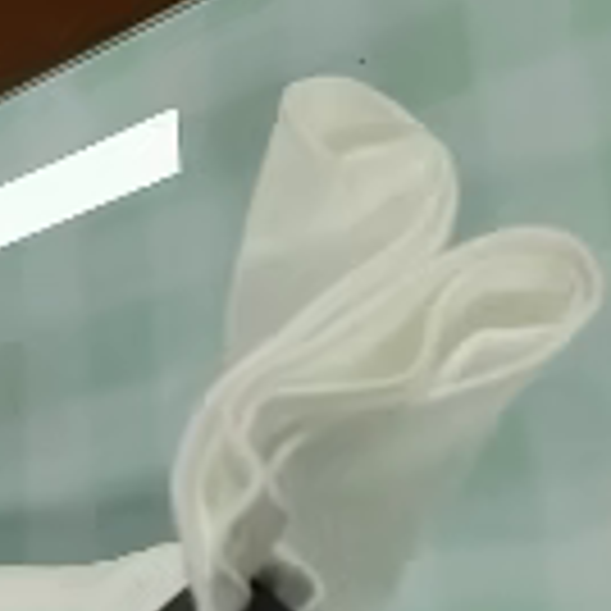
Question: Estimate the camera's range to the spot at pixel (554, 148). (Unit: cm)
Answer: 38.2 cm

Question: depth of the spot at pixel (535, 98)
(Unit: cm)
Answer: 39.0 cm

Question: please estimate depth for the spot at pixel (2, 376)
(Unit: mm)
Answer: 489 mm

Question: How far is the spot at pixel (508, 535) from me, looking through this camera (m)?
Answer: 0.355 m

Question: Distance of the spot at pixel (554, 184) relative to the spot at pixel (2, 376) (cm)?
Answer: 26.6 cm

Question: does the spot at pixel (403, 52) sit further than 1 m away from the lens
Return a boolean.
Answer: False

